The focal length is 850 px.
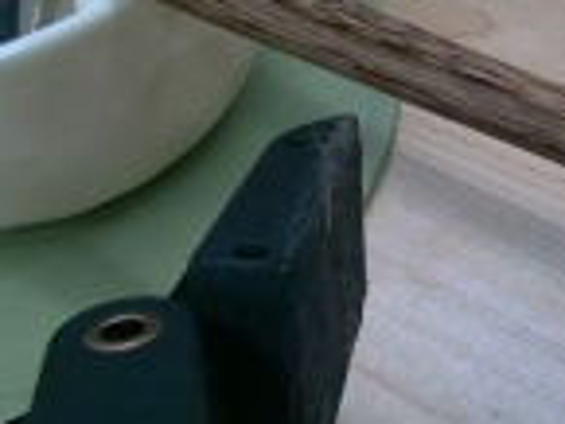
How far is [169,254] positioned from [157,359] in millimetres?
113

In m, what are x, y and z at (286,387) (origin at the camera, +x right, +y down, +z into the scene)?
(0.001, 0.015, 0.076)

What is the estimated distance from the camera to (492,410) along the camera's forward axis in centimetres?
15.3

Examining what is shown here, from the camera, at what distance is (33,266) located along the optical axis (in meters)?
0.186

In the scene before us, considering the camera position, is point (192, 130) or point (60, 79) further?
point (192, 130)

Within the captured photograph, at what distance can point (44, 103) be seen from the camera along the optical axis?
5.35 inches

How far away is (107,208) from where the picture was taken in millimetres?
191

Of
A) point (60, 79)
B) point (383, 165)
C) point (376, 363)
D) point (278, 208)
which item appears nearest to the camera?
point (278, 208)

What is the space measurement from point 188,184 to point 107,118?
45mm

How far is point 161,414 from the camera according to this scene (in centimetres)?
6.3

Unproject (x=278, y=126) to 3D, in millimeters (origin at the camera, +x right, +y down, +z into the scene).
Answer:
(0, -19, 196)

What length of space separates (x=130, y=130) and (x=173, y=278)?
0.037 meters

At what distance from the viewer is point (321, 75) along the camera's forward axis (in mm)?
203

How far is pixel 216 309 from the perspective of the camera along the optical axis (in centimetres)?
7.5

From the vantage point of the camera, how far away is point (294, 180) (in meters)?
0.088

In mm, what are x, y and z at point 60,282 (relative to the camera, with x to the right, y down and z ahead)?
(-42, 13, 182)

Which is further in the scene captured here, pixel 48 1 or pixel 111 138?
pixel 48 1

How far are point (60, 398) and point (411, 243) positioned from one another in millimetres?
118

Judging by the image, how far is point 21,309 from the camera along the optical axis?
0.181 m

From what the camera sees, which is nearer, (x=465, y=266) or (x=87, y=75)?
(x=87, y=75)

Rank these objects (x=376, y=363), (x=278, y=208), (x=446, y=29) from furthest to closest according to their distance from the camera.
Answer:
1. (x=446, y=29)
2. (x=376, y=363)
3. (x=278, y=208)

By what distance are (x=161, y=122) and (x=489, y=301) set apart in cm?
7.0
